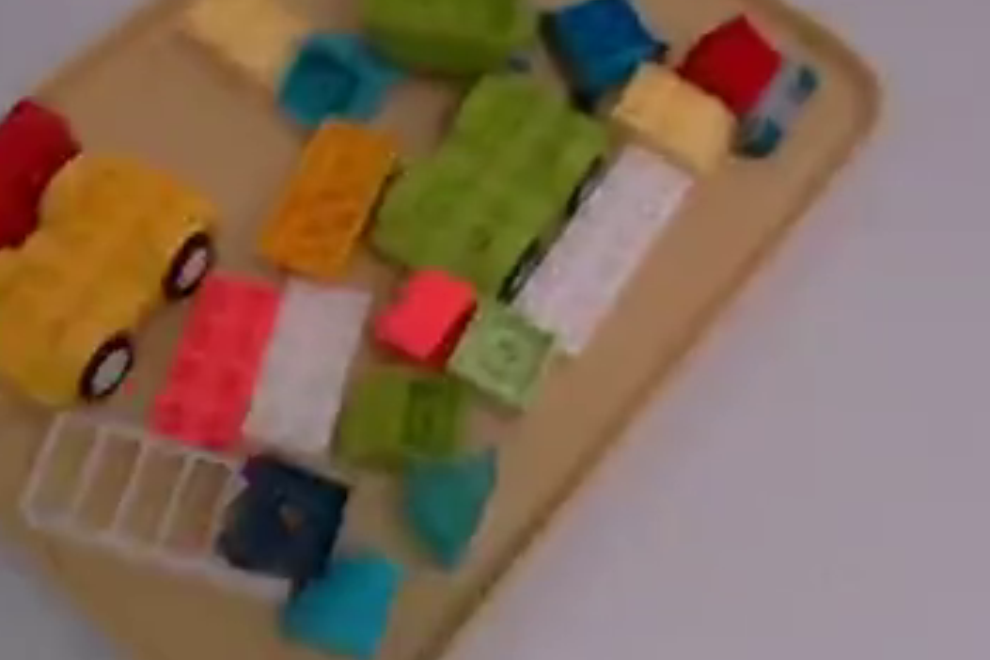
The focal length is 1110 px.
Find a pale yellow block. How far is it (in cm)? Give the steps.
Pixel: (675, 117)
Edge pixels: (628, 88), (728, 151)
Span in the image = sqrt((728 - 628)^2 + (151 - 88)^2) = 118 px
Physical span: about 5.0 cm
Distance = focal length * physical span / span in the image = 1110 * 5.0 / 118 = 47.0 cm
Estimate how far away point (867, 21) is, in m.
0.50
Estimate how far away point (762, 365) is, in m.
0.43
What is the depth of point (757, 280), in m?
0.45
